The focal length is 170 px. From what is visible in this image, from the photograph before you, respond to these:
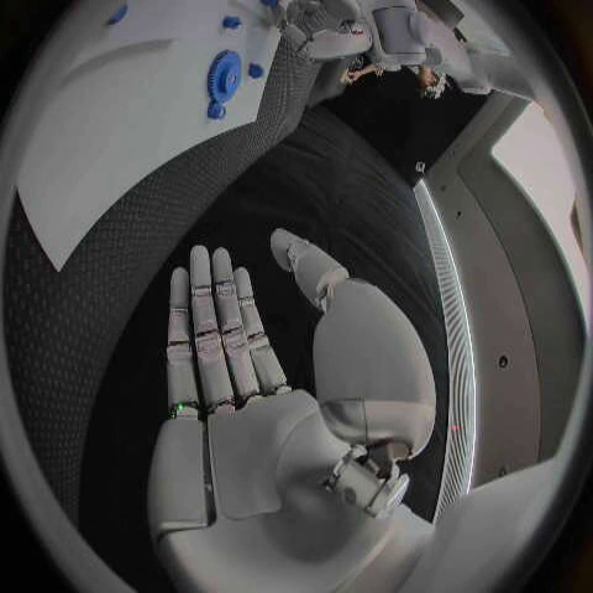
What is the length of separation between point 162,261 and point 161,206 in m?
0.083

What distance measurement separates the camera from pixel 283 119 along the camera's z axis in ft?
1.423

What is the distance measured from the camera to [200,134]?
16.8cm

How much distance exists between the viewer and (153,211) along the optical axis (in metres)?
0.161

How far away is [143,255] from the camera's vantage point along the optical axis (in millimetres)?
174

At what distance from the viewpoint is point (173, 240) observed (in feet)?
0.772

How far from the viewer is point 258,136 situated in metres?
0.353

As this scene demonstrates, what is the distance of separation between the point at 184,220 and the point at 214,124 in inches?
5.41

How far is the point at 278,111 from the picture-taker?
0.367 metres

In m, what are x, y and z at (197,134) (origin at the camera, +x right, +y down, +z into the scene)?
(-0.128, -0.175, 0.162)

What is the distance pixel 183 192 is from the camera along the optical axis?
8.05 inches

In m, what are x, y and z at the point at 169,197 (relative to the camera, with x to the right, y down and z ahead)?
(-0.170, -0.111, 0.179)

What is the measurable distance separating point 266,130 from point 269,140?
0.231 ft

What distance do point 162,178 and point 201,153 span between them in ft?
0.263

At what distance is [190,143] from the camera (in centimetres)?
16.2

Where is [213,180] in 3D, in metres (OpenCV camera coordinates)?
(-0.152, -0.179, 0.273)
